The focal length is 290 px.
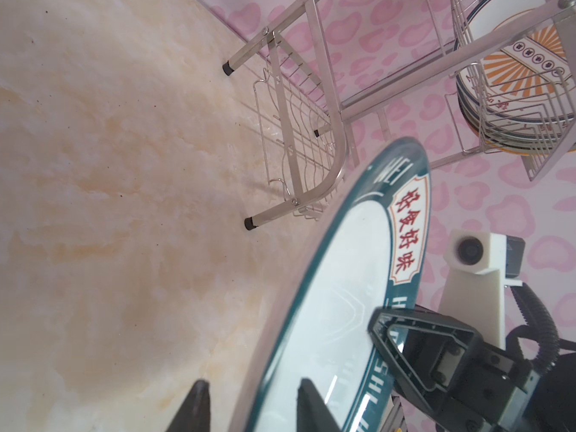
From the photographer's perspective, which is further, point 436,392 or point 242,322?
point 242,322

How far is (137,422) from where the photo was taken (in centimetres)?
20.1

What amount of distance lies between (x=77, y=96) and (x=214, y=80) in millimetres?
209

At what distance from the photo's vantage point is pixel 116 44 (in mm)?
278

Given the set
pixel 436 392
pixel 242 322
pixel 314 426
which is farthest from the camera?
pixel 242 322

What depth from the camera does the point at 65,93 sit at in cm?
22.0

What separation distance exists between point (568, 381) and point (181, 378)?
0.942 feet

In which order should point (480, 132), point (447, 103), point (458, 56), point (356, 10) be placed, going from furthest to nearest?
1. point (447, 103)
2. point (356, 10)
3. point (480, 132)
4. point (458, 56)

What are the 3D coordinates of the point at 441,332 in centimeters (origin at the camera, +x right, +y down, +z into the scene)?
(10.5, 7.7, 21.2)

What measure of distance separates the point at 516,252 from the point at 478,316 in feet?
0.180

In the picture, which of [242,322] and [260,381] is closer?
[260,381]

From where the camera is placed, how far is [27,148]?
18.6 centimetres

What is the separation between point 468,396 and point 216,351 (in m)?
0.212

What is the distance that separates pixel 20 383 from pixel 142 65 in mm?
289

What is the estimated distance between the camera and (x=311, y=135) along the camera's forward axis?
68.7 centimetres

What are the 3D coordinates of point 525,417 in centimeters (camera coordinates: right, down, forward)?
(16.5, 13.4, 21.9)

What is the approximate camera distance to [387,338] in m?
0.207

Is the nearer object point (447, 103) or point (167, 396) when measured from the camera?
point (167, 396)

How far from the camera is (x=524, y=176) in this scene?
0.681 meters

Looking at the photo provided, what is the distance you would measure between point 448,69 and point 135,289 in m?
0.330

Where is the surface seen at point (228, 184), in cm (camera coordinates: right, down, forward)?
(-8.1, -3.7, 37.5)

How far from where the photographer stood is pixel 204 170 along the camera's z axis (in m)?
0.340

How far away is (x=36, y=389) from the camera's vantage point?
6.11 inches
